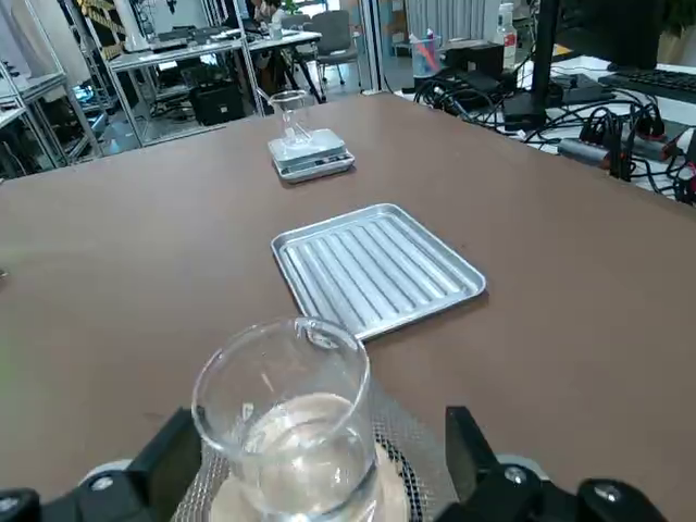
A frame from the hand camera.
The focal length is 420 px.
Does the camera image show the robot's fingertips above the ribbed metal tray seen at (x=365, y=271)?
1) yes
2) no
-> 2
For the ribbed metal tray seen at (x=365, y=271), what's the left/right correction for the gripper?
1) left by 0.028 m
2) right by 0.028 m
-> 2
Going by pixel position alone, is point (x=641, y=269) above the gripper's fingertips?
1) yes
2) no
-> 1
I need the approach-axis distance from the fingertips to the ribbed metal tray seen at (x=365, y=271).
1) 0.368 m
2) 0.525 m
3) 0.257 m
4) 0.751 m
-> 1
